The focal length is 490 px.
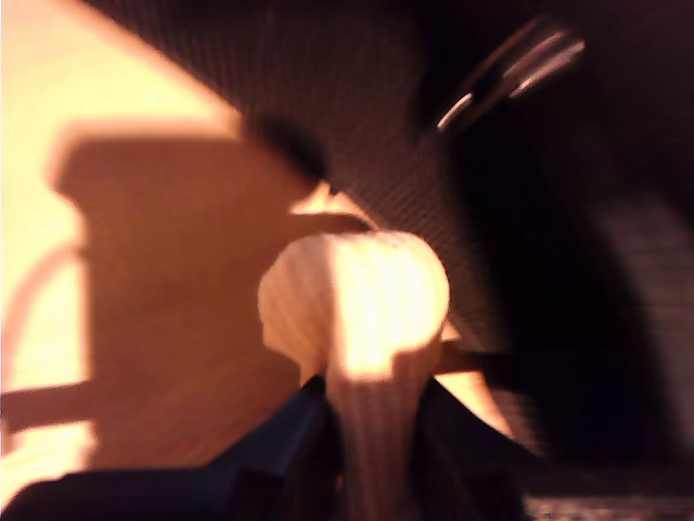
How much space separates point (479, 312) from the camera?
19.7 cm

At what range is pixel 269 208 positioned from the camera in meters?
0.186

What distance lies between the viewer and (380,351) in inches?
4.05

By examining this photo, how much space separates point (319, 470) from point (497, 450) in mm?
37

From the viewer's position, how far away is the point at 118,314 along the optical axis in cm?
16.9

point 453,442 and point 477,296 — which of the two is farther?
point 477,296

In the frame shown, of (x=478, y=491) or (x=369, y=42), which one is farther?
(x=369, y=42)

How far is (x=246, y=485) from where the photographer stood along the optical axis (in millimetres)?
60

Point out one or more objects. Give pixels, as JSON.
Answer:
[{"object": "socks", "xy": [358, 305]}]

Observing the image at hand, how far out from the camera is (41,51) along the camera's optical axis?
172mm

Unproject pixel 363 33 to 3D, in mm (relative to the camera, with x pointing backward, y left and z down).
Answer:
(-186, -4, -88)

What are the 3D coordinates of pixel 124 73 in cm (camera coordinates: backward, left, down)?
(-17.8, 8.3, -7.0)

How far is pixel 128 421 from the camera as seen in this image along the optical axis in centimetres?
16.5

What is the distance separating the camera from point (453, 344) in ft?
0.658

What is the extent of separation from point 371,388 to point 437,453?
0.065ft

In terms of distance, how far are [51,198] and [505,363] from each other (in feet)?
0.582

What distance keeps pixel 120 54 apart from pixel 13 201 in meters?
0.064

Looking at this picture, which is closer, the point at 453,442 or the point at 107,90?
the point at 453,442
